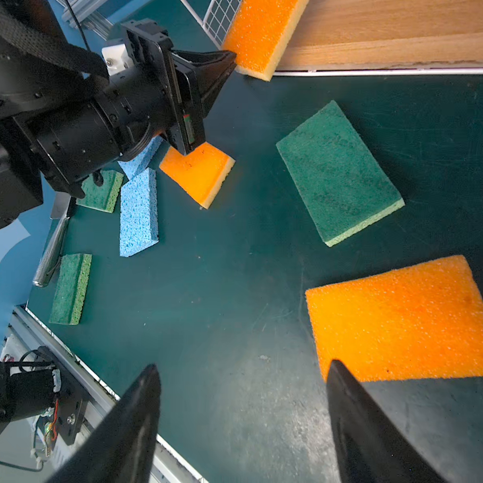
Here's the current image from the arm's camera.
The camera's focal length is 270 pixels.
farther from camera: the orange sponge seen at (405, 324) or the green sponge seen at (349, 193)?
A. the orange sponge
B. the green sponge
B
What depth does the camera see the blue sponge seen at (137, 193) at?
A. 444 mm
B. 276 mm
A
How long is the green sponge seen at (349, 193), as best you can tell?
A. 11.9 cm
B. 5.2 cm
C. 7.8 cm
A
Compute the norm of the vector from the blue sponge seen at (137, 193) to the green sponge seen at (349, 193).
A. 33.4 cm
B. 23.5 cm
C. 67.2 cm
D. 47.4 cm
A
